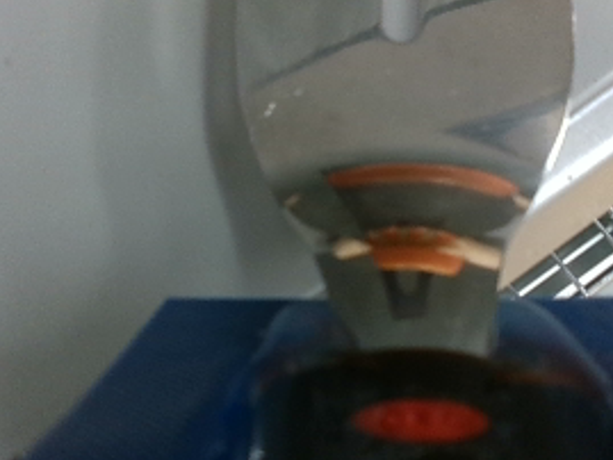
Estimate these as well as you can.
Checking: how far is the surface at (51, 338) from my camera right now? Give it in inches.
Answer:
Around 4.2in
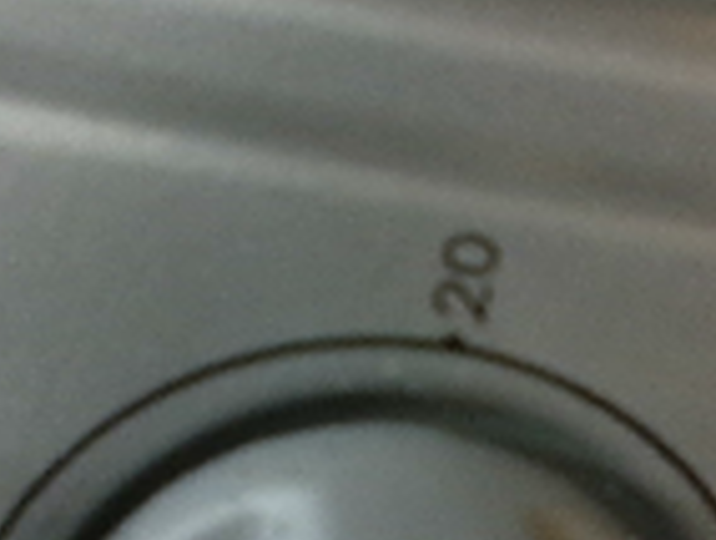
Checking: how far is the surface at (320, 330) from my camera right now? Give it in inches.
Answer:
Around 2.9in
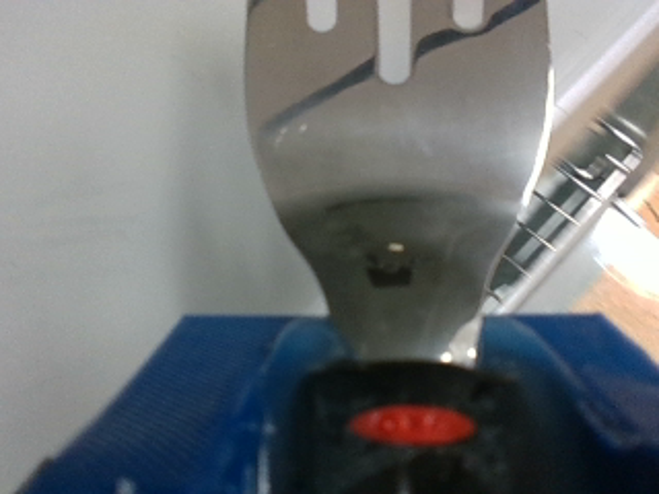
Checking: how far is the surface at (27, 42) from my camera right now? Give it in inches.
Answer:
Around 8.2in
